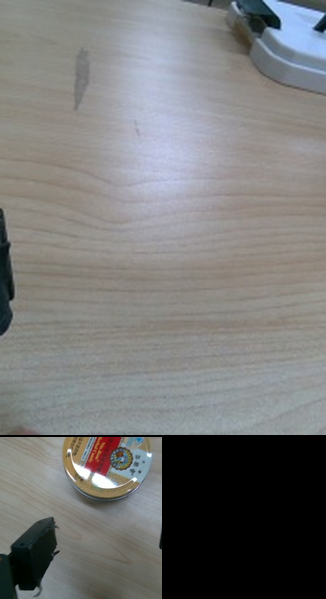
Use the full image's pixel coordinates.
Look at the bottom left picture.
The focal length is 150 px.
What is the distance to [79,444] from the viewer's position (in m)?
0.11

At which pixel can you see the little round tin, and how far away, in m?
(106, 465), 0.109 m

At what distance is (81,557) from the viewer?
13.1cm

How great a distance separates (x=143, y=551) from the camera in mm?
125

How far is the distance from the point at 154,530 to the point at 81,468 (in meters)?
0.08

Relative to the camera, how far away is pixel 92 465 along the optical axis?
11.1cm

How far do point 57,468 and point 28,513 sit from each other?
1.94 inches

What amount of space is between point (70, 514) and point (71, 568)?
4.9 centimetres

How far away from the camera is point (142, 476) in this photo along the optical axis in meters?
0.10

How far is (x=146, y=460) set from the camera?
0.10m

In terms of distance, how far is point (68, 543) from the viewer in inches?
5.24

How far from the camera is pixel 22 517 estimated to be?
0.14 meters

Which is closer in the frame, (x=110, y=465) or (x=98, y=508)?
(x=110, y=465)

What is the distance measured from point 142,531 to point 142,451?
0.218 feet

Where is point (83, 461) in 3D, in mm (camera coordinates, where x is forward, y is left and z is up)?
(112, -2, 43)

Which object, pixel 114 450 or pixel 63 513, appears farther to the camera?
pixel 63 513

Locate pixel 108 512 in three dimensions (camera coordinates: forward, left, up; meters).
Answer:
(0.130, -0.025, 0.005)
